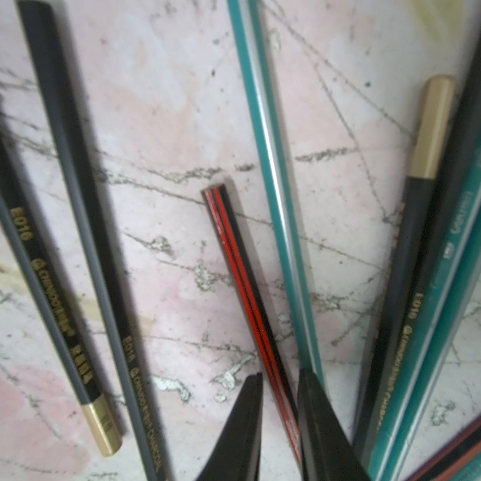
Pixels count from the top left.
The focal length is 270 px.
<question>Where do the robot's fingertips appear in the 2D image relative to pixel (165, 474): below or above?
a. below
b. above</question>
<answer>b. above</answer>
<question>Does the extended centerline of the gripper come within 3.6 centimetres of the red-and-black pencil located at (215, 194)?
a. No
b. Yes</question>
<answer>a. No</answer>
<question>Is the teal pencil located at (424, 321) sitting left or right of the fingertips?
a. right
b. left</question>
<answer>a. right</answer>
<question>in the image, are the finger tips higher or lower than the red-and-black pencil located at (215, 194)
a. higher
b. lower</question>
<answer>b. lower</answer>
